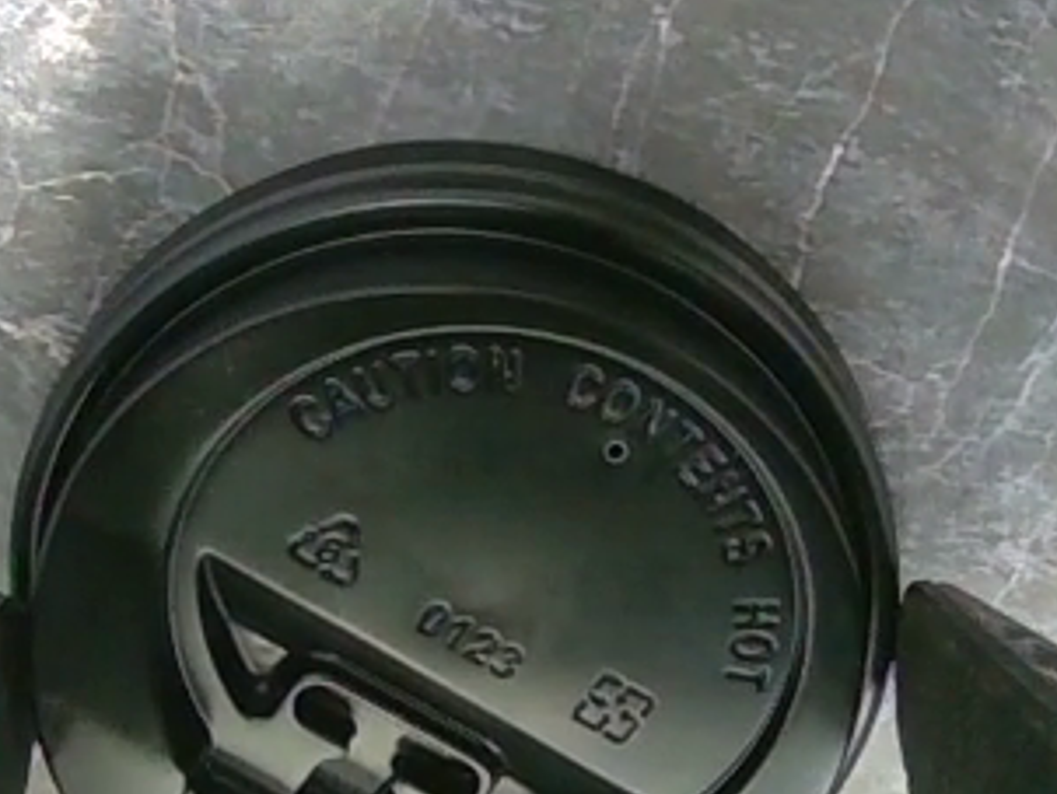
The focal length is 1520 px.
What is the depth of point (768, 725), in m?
0.139
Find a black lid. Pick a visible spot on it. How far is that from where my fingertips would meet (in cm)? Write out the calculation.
Where the fingertips would meet: at (454, 631), depth: about 14.9 cm
Black lid: at (456, 522), depth: about 13.2 cm
Ahead = object depth - fingertip depth = 13.2 - 14.9 = -1.7 cm
Right of the fingertips: about 0.0 cm
Down from the fingertips: about -1.2 cm
Total distance = sqrt(ahead^2 + right^2 + down^2) = sqrt((-1.7)^2 + 0.0^2 + (-1.2)^2) = 2.1 cm
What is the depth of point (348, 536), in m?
0.134
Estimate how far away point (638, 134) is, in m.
0.137
